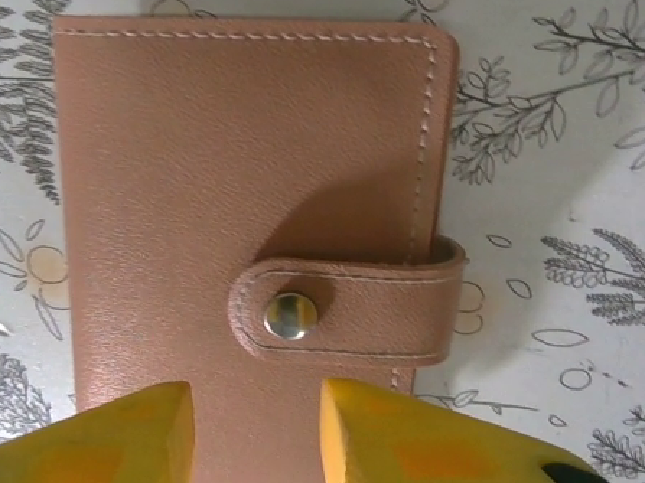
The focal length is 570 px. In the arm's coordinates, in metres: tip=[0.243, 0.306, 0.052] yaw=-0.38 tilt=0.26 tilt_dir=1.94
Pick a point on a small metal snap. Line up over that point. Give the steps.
Small metal snap: pixel (290, 317)
Where the gripper would land: (271, 360)
Offset right in the image ~ 0.004 m
Offset up in the image ~ 0.010 m
Image right, in the arm's axes = (cos(yaw), sin(yaw)) = (cos(-0.38), sin(-0.38)) = (0.929, -0.371)
Image up, in the arm's axes = (-sin(yaw), cos(yaw)) = (0.371, 0.929)
Move = offset right * image right + offset up * image up = 0.004 * (0.929, -0.371) + 0.010 * (0.371, 0.929) = (0.007, 0.008) m
New position = tip + move = (0.243, 0.306) + (0.007, 0.008) = (0.250, 0.314) m
Length of the move = sqrt(0.007**2 + 0.008**2) = 0.011 m
Lined up before moving (within 0.02 m)? 0.011 < 0.02, so yes
